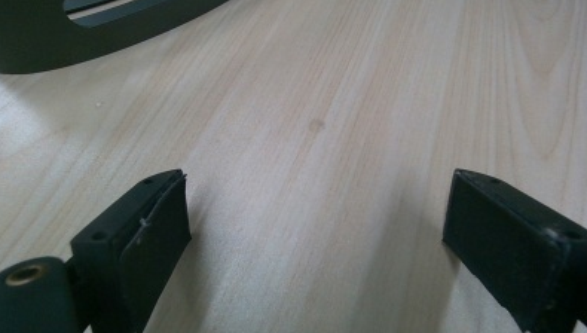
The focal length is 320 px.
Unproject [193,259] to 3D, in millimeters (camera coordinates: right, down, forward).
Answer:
(-31, 29, 98)

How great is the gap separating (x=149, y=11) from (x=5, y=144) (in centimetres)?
7.6

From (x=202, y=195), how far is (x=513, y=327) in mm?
101

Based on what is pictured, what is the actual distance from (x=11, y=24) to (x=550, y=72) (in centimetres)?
21.4

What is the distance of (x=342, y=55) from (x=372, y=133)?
41 millimetres

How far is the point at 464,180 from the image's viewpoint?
0.271ft

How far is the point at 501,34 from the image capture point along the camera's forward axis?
150 millimetres

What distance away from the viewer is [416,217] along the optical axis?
0.11 metres

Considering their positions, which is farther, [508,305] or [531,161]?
[531,161]

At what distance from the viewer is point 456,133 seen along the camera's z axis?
12.4 centimetres

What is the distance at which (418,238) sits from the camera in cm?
10.4

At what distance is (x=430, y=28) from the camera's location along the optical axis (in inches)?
5.96

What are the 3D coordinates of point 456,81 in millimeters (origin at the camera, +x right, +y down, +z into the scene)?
(69, -36, 137)

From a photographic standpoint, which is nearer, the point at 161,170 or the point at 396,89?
the point at 161,170

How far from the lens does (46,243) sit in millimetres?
99

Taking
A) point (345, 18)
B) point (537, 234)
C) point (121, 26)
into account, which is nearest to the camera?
point (537, 234)

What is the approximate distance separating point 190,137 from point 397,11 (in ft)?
0.38

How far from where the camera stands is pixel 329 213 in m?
0.11

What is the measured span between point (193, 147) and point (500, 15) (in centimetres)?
15.6

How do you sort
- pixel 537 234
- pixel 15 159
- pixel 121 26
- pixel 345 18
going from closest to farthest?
pixel 537 234 < pixel 15 159 < pixel 121 26 < pixel 345 18

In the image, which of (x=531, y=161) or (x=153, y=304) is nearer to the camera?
(x=153, y=304)

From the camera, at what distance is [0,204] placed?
10.4cm

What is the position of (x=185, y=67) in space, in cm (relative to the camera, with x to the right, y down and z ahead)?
(-4.6, -4.2, 13.5)
